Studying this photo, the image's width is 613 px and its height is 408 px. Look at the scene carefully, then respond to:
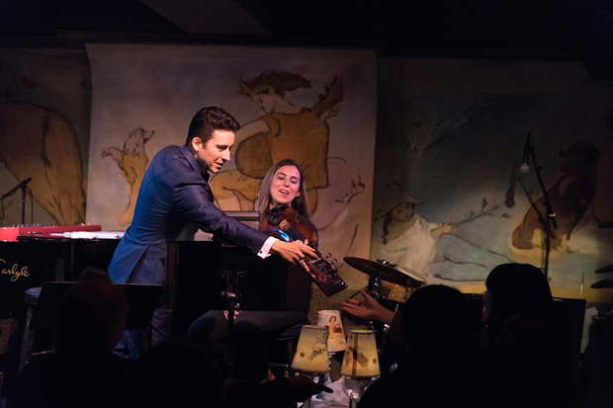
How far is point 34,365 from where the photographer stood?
6.07 ft

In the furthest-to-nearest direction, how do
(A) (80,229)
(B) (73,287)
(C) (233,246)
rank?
1. (A) (80,229)
2. (C) (233,246)
3. (B) (73,287)

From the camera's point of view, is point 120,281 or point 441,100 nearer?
point 120,281

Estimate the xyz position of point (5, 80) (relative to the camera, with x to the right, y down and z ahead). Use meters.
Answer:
(-2.94, -1.21, 6.28)

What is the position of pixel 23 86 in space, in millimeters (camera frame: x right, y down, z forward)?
(-2758, -1145, 6270)

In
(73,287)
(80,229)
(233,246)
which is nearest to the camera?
(73,287)

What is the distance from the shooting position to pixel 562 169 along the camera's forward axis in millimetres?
5938

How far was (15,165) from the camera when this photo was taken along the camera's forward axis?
6.28 metres

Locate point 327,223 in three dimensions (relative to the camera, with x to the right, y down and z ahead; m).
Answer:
(0.20, 0.18, 5.94)

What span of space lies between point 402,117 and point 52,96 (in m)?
3.39

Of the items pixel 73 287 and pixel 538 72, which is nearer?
pixel 73 287

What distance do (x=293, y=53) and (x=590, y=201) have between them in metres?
3.05

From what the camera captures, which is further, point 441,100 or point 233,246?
point 441,100

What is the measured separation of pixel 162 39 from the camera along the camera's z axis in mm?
6004

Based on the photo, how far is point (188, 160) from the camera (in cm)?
342

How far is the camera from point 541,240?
593cm

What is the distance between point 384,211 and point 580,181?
1.82 m

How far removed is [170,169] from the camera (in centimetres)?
333

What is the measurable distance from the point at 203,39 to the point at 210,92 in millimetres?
493

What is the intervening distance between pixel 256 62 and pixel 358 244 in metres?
1.93

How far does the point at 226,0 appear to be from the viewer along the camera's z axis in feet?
16.4

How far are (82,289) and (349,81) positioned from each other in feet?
14.4

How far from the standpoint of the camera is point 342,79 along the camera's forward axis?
5.88 meters
